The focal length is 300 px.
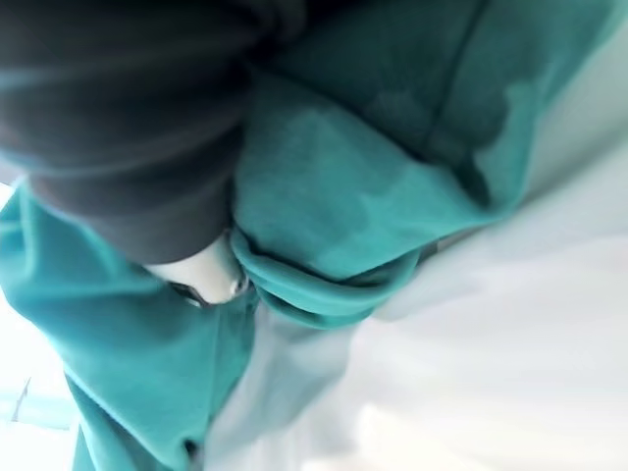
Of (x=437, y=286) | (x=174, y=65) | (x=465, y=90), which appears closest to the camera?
(x=174, y=65)

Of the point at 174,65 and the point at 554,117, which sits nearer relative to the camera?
the point at 174,65

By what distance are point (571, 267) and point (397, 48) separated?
0.250ft

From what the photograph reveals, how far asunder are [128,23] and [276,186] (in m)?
0.055

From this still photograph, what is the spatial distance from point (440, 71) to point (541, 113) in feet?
0.093

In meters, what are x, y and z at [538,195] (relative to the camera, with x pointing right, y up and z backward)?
(0.066, 0.015, -0.084)

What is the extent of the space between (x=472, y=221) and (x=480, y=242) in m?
0.021

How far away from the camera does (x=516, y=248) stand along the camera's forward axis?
0.291ft

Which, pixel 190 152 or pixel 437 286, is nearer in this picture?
pixel 190 152

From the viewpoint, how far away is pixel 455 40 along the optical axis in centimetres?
6.8

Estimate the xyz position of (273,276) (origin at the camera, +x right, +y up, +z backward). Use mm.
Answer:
(-10, -9, -90)

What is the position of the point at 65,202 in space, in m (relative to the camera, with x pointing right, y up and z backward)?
(-0.053, 0.010, -0.064)

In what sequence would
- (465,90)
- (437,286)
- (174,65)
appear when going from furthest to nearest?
(437,286), (465,90), (174,65)

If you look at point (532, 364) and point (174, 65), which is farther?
point (532, 364)

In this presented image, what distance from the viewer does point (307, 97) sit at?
7.8 centimetres

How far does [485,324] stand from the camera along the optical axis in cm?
9.8

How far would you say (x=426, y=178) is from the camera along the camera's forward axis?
0.072 m

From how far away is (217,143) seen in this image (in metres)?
0.068

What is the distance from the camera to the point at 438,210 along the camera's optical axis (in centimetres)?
7.6

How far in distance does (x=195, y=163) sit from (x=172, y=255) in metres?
0.033

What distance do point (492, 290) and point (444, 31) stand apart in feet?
0.245

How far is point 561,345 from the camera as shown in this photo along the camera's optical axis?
0.086 m

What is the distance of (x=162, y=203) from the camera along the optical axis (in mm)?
68
